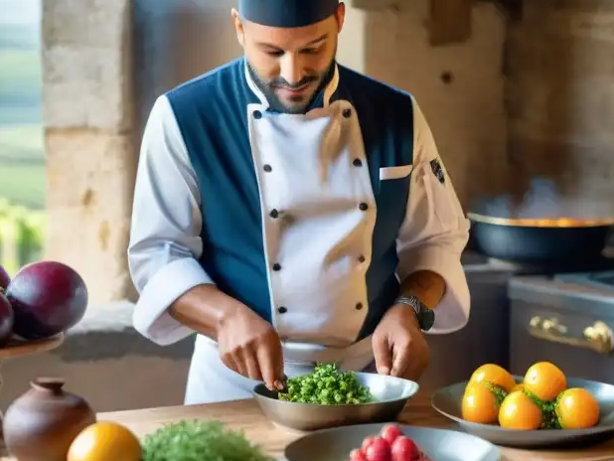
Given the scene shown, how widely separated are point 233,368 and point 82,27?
2.26 meters

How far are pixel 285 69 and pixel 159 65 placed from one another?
2047 millimetres

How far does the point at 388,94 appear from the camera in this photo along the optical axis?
2871mm

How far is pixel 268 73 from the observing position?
8.37ft

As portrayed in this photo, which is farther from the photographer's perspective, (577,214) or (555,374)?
(577,214)

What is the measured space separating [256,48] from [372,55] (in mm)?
1889

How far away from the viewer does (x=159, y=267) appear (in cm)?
260

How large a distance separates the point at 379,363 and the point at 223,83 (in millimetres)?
690

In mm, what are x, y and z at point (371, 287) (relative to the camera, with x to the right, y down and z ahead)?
(134, 119, 2780)

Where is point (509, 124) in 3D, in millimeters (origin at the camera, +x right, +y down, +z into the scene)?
(753, -394, 4934)

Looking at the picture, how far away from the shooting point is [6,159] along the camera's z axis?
855 cm

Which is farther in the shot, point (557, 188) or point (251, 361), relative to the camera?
point (557, 188)

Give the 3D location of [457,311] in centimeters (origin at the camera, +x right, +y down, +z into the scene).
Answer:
(32, 17, 284)

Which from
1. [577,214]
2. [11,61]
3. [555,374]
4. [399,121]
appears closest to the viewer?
[555,374]

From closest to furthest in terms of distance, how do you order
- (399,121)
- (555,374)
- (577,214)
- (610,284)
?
1. (555,374)
2. (399,121)
3. (610,284)
4. (577,214)

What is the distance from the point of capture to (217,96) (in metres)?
2.74

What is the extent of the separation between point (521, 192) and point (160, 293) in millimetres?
2615

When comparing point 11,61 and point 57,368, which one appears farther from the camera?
point 11,61

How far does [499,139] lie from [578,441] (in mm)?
2742

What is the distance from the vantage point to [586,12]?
470 cm

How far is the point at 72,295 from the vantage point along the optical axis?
7.70 ft

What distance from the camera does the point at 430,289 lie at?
2.74 m

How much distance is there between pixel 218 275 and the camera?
107 inches
